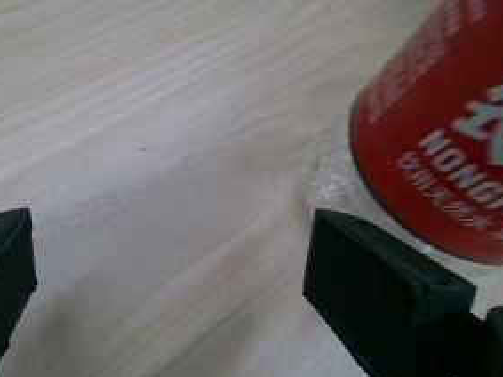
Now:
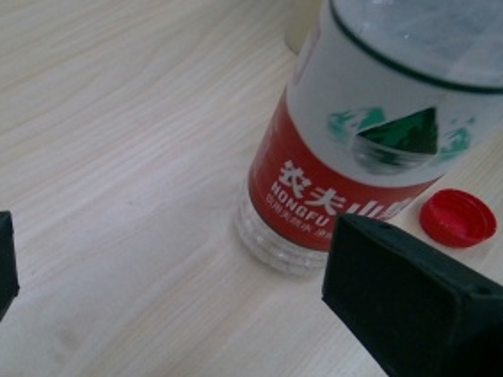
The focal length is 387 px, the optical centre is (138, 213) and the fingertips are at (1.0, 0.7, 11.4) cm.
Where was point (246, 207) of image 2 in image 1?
[318, 172]
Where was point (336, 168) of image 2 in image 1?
out of view
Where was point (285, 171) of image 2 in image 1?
[482, 108]
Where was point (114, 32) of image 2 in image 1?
out of view
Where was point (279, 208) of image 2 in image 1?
[429, 182]
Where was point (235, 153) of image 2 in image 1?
[303, 91]
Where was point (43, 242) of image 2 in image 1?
[4, 197]
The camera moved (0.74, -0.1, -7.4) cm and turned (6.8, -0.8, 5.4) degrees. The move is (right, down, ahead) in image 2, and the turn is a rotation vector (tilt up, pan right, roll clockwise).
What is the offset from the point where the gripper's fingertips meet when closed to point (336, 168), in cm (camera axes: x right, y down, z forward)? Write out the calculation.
In image 1: out of view, so can't triangulate
Estimated depth: about 12.6 cm
Right of the camera = (x - centre x) * depth / focal length = (336 - 138) * 12.6 / 387 = 6.4 cm
Down from the camera = (y - centre y) * depth / focal length = (168 - 213) * 12.6 / 387 = -1.5 cm
From the fingertips = (right, down, depth) - fingertips = (6.4, -1.5, 12.6) - (1.0, 0.7, 11.4) = (5.4, -2.2, 1.2) cm
Between the fingers? no
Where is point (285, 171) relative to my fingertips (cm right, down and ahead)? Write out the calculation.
In image 1: (482, 108)
Lens distortion: small
With the camera's turn undone = (482, 108) rotated by (-6.8, 0.8, -5.4) degrees = (472, 124)
Parallax in x = 472 - 285 = 187 px
Pixels from centre = 472 - 138 = 334 px
Depth = (focal length * move right - pixels from centre * move ahead) / parallax = (387 * 0.74 - 334 * (-7.4)) / 187 = (286.38 - (-2471.6)) / 187 = 2757.98 / 187 = 14.7 cm
Right of the camera = (x - centre x) * depth / focal length = (285 - 138) * 14.7 / 387 = 5.6 cm
Down from the camera = (y - centre y) * depth / focal length = (171 - 213) * 14.7 / 387 = -1.6 cm
From the fingertips = (right, down, depth) - fingertips = (5.6, -1.6, 14.7) - (1.0, 0.7, 11.4) = (4.6, -2.3, 3.3) cm
Between the fingers? no
